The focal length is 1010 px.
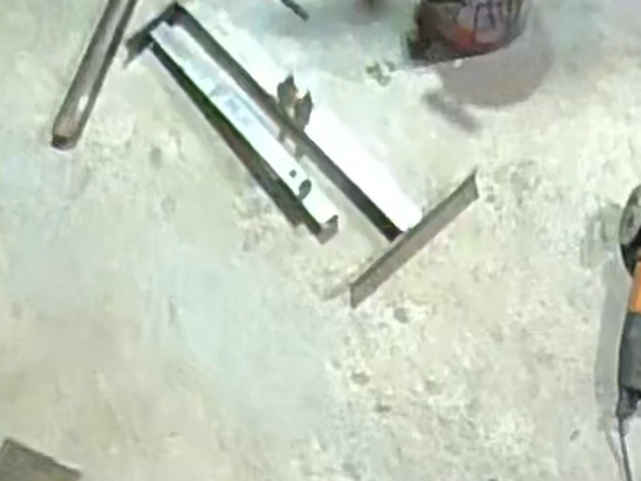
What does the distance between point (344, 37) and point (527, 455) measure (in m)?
0.68

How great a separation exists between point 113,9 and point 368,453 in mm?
775

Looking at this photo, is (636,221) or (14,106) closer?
(636,221)

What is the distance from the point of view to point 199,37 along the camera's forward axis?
153.9 cm

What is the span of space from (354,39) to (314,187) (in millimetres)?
252

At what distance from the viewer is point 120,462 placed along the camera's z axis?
1.41 metres

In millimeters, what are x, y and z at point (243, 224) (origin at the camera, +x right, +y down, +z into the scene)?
(-111, -24, 1492)

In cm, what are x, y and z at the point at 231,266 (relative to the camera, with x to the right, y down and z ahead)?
(-12.7, 3.8, 148.3)

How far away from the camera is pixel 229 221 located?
4.914ft

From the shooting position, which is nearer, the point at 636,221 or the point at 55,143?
the point at 636,221

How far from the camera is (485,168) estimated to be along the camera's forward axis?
1487mm

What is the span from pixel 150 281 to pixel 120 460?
0.26 meters

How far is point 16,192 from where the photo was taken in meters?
1.53

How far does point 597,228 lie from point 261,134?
1.667 ft

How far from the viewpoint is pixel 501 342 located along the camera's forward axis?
1419 mm

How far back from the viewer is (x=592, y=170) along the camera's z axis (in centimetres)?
146.7

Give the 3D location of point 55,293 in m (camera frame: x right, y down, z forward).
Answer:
(-0.378, 0.075, 1.490)

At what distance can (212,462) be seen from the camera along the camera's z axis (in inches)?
55.15

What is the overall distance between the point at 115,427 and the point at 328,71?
600 millimetres

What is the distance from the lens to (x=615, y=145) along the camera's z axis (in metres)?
1.48
